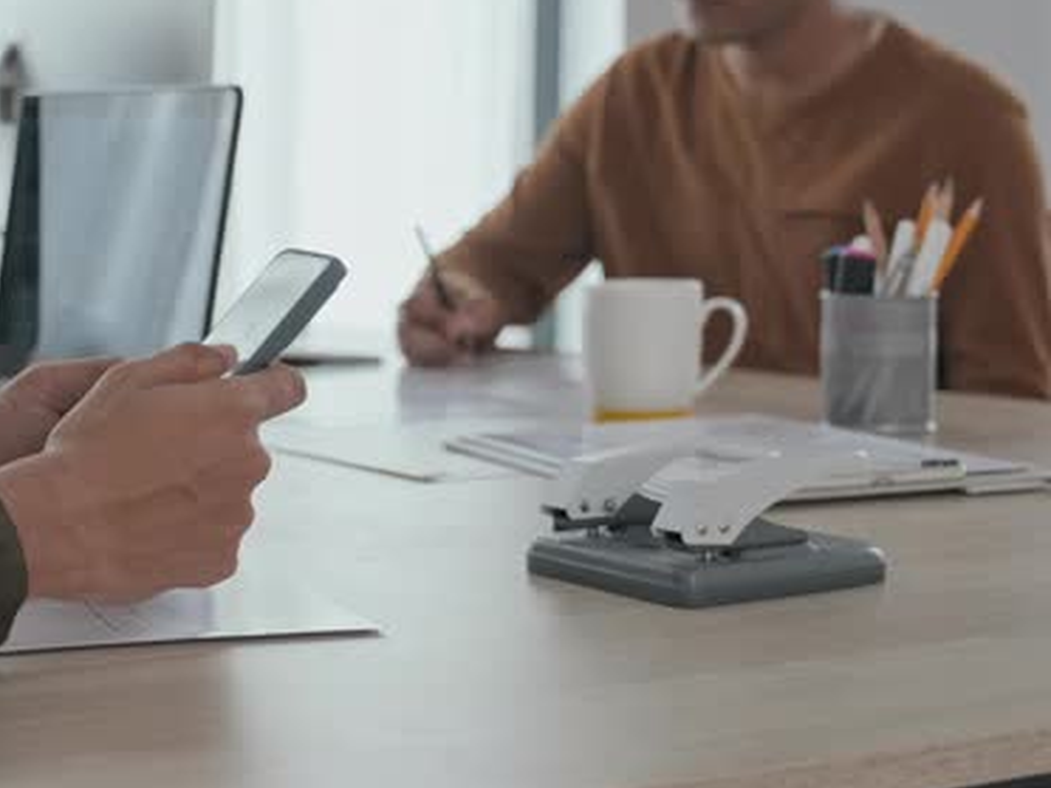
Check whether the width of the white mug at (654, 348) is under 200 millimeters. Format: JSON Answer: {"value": true}
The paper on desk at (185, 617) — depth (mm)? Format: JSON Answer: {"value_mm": 1976}
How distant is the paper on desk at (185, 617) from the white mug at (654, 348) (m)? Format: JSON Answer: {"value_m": 0.82}
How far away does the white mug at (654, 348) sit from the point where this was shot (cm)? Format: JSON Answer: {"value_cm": 270}
